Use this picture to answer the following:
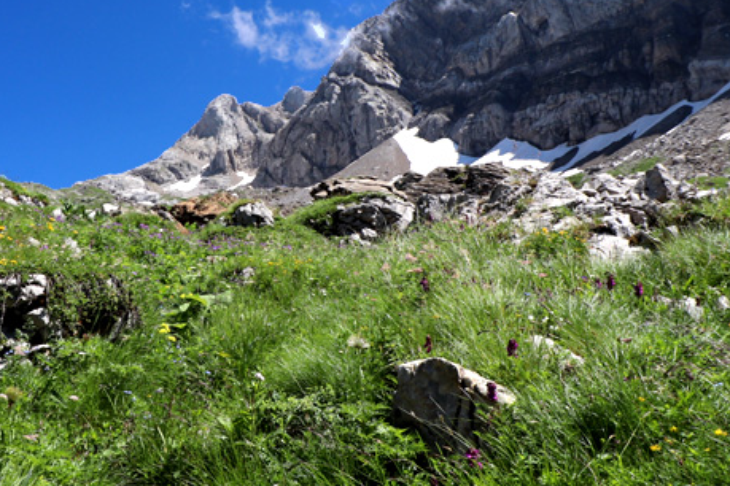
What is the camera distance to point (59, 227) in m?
11.3

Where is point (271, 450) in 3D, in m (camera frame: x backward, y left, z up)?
(-4.50, 0.79, -1.53)

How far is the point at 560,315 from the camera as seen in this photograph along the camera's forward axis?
211 inches

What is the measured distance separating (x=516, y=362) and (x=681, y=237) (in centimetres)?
492

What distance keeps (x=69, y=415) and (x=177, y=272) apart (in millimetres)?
3463

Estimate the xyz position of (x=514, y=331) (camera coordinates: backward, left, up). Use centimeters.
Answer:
(-513, -112, -66)

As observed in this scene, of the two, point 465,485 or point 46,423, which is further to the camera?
point 46,423

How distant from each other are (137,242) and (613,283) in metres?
8.30

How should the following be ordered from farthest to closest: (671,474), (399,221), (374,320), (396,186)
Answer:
(396,186) > (399,221) > (374,320) > (671,474)

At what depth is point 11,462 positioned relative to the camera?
3970 millimetres

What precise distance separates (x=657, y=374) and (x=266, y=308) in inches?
162

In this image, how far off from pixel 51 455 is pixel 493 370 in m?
3.50

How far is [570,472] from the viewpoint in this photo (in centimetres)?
353

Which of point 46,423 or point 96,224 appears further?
point 96,224

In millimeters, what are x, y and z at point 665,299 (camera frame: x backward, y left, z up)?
(-6009, -2649, -429)

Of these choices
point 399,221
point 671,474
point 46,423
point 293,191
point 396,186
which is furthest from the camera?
point 293,191

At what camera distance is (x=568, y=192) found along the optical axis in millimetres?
16964

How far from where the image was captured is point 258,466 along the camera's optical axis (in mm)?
4357

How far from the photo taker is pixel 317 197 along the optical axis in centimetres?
2309

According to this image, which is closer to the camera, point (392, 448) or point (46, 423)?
point (392, 448)

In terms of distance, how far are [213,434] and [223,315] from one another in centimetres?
226

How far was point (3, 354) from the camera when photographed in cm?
630

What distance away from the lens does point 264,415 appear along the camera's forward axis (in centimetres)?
486
